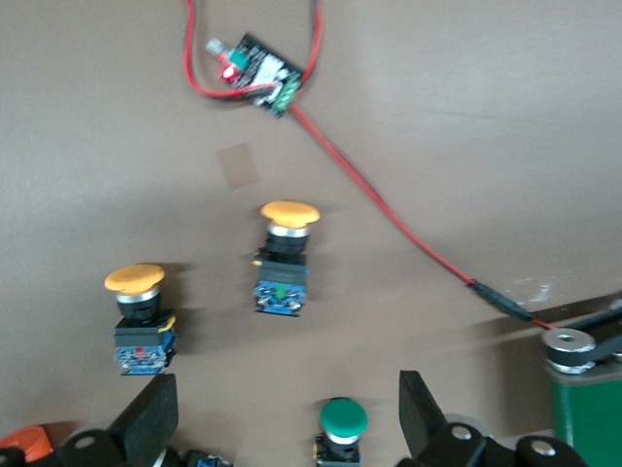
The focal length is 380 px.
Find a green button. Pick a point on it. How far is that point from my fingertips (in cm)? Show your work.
Where the fingertips would meet: pixel (290, 380), depth ≈ 16.4 cm
Green button: pixel (344, 417), depth ≈ 30.0 cm
Forward = object depth - fingertip depth = 30.0 - 16.4 = 13.6 cm
Right of the fingertips ≈ 3.5 cm
Down from the fingertips ≈ 8.2 cm
Distance = sqrt(forward^2 + right^2 + down^2) = sqrt(13.6^2 + 3.5^2 + 8.2^2) = 16.3 cm
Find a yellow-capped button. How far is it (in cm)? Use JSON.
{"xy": [137, 279], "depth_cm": 26.4}
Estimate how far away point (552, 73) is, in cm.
26.4
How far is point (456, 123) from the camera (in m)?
0.270
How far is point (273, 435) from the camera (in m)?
0.325
